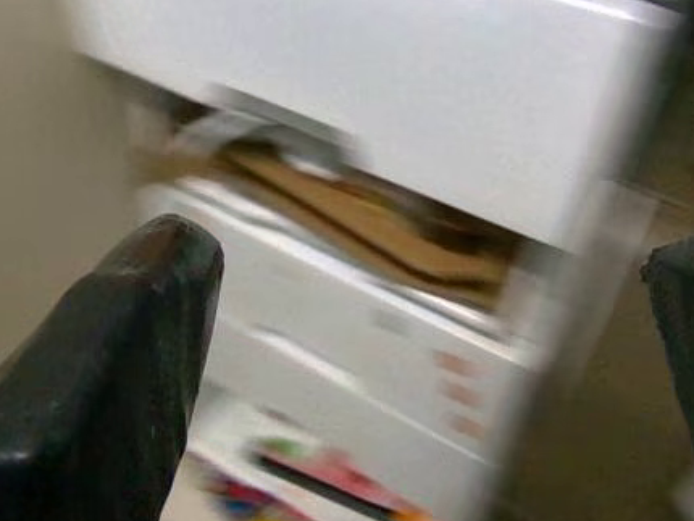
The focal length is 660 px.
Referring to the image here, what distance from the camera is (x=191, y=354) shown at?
88mm

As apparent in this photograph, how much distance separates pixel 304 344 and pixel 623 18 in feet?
1.411

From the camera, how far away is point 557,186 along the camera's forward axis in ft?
1.230

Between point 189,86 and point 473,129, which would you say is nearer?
point 473,129

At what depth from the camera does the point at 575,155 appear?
0.358 meters

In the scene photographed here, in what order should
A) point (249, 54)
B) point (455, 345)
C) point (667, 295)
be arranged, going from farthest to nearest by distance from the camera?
point (455, 345) → point (249, 54) → point (667, 295)

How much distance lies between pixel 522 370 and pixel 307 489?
1.458 feet

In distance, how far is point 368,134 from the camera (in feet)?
1.384

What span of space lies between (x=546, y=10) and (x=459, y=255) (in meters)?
0.214

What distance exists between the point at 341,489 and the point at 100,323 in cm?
83.3

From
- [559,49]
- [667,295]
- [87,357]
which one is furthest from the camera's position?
[559,49]

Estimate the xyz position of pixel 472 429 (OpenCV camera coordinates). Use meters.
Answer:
(0.111, 0.151, 0.586)

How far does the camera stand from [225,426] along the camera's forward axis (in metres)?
0.909

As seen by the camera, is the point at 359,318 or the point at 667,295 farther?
the point at 359,318

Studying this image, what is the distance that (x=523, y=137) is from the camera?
367 mm

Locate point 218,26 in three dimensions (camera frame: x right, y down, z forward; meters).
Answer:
(-0.086, -0.156, 0.433)

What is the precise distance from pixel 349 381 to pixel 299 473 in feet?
0.915

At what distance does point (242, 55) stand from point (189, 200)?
0.665 feet

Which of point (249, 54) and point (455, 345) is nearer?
point (249, 54)

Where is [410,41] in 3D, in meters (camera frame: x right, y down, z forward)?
(0.036, -0.125, 0.366)

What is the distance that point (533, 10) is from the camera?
1.057 ft

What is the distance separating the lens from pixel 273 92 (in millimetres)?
442

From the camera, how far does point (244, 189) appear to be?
57.3 centimetres
